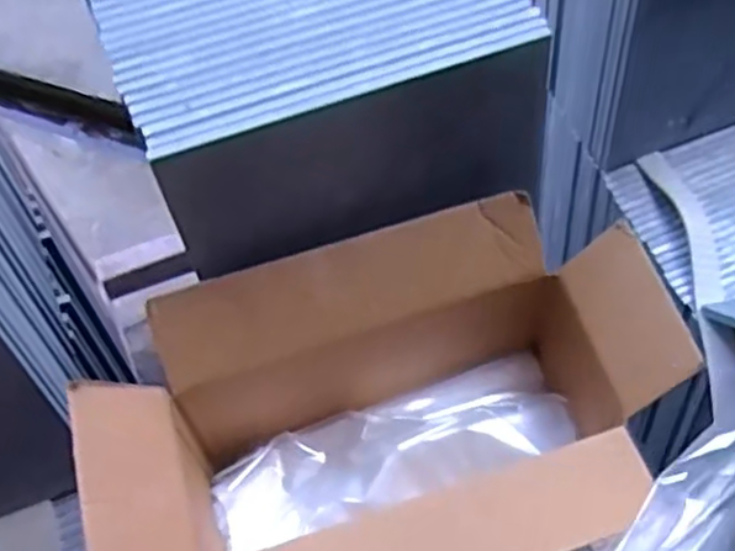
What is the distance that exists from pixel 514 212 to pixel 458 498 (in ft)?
0.782

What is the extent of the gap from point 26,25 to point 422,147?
1573 mm

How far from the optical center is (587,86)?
0.918 m

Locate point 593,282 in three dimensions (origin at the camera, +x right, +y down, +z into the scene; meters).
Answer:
(0.183, 0.006, 0.653)

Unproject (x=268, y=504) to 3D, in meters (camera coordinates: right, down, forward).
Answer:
(-0.086, 0.200, 0.712)

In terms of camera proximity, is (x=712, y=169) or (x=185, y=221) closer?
(x=185, y=221)

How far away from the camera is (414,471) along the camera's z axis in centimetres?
69.9

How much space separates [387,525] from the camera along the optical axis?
561mm

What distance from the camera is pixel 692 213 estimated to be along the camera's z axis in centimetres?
89.2

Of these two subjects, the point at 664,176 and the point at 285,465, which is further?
the point at 664,176

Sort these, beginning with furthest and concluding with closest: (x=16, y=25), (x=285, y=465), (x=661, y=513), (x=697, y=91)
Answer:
(x=16, y=25)
(x=697, y=91)
(x=285, y=465)
(x=661, y=513)

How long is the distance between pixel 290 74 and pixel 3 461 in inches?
17.72

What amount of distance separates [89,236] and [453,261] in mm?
961

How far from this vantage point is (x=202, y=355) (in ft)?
2.119

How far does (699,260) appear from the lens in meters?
0.859

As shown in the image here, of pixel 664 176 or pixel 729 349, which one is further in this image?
pixel 664 176

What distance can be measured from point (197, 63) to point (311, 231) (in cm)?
15.2

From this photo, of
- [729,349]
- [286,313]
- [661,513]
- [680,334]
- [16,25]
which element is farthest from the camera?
[16,25]

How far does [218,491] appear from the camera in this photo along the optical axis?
0.695m

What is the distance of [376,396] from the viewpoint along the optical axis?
75.3 centimetres

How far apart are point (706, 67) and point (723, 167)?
126 mm

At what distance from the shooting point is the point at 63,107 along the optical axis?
6.185 feet

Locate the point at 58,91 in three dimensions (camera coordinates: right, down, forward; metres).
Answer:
(-0.667, -0.394, 1.894)
